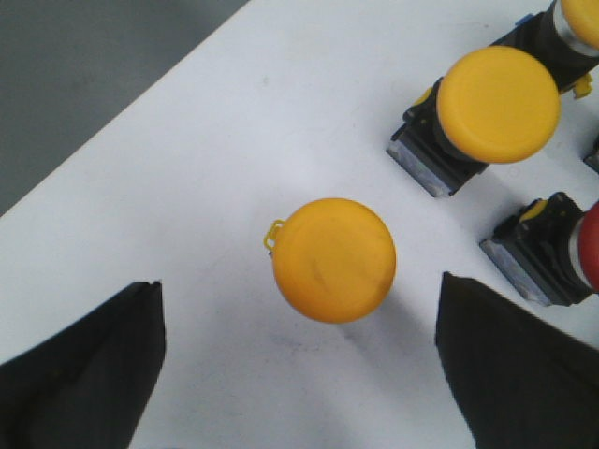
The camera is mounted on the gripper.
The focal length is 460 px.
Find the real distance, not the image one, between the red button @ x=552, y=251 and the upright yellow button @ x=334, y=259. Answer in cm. 8.4 centimetres
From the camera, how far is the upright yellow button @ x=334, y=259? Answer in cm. 13.9 centimetres
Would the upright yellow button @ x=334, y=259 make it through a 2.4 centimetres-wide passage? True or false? false
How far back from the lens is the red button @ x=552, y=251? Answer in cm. 16.5 centimetres
